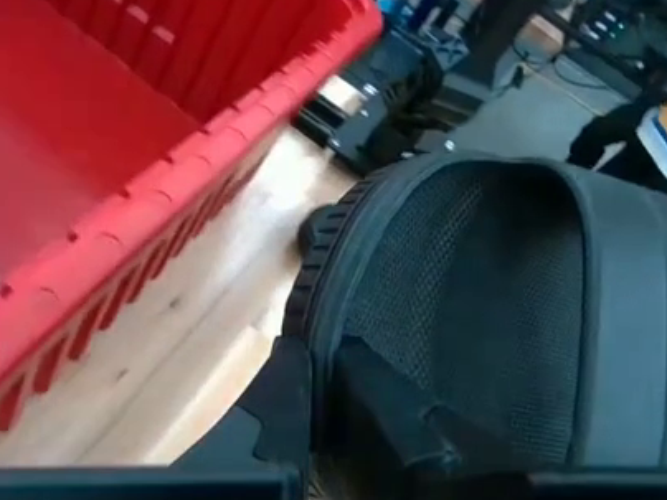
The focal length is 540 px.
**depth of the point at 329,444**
3.6 in.

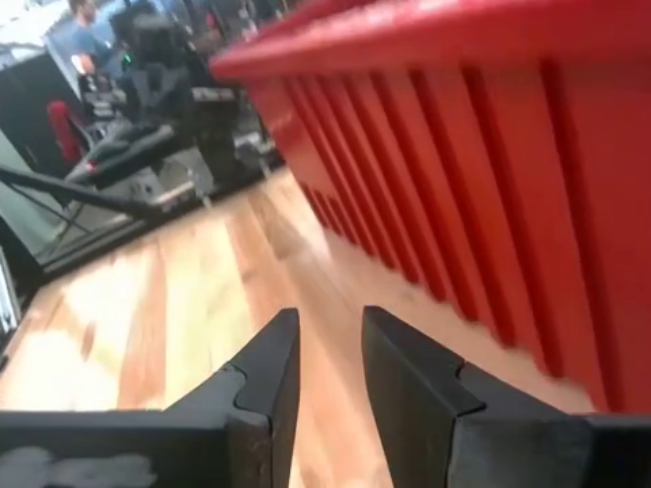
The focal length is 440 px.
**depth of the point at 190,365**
14.4 in.

